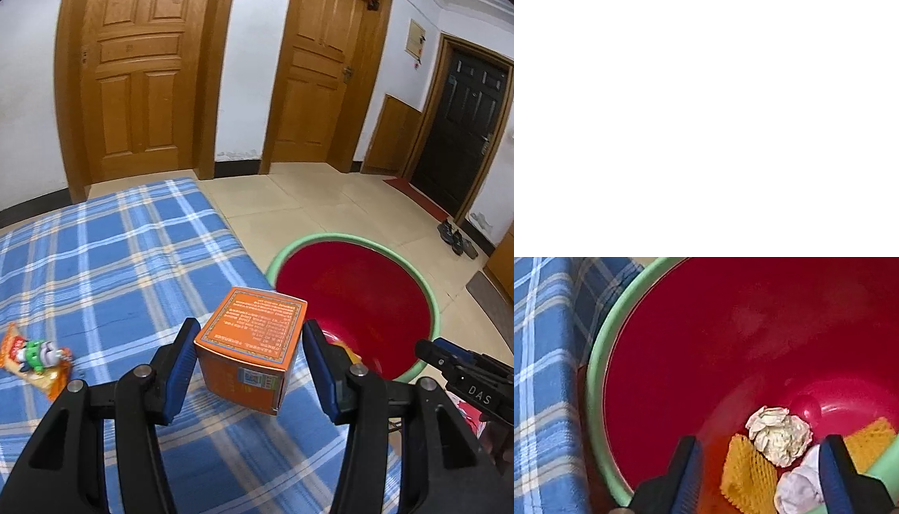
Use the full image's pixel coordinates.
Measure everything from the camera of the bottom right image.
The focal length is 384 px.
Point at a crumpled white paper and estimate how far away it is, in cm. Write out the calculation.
Location: (779, 434)
Edges: (760, 453), (795, 415)
Span in the image = √((795 − 760)² + (453 − 415)²) = 52 px
Real span ≈ 5.5 cm
Depth = focal length × real span / span in the image = 384 × 5.5 / 52 = 40.6 cm
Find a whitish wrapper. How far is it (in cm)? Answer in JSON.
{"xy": [798, 486], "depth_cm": 33.6}
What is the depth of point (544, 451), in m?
0.177
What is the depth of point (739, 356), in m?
0.377
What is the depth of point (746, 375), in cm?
39.6
